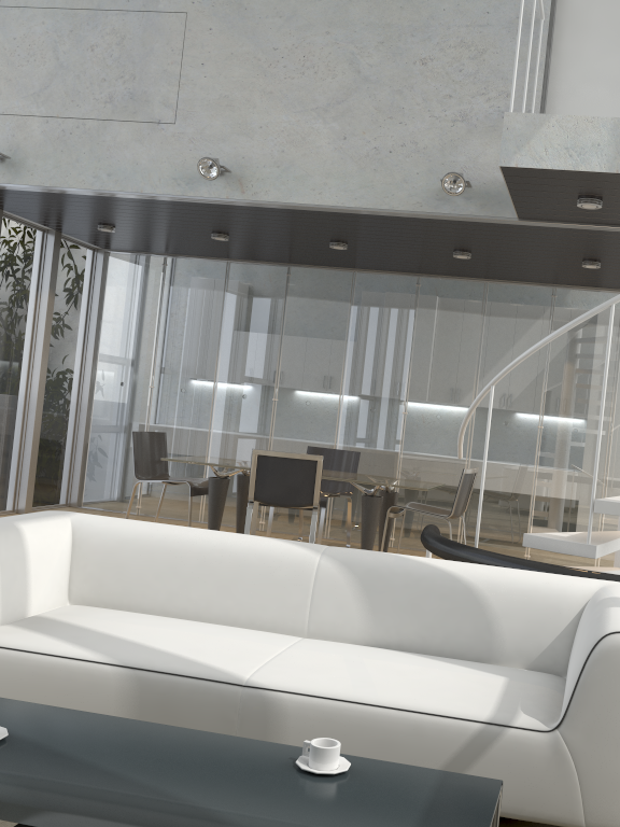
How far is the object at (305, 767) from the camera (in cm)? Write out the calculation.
Edge pixels: (294, 763), (351, 764)
Real size ≈ 13.8 cm
Size in pixels = √((351 - 294)² + (764 - 763)²) = 57 px
Focal length ≈ 950 px
Distance = focal length × real size / size in pixels = 950 × 13.8 / 57 = 230.0 cm
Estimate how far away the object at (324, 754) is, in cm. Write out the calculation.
Edge pixels: (302, 754), (339, 754)
Real size ≈ 9.2 cm
Size in pixels = 339 - 302 = 37 px
Distance = focal length × real size / size in pixels = 950 × 9.2 / 37 = 236.2 cm
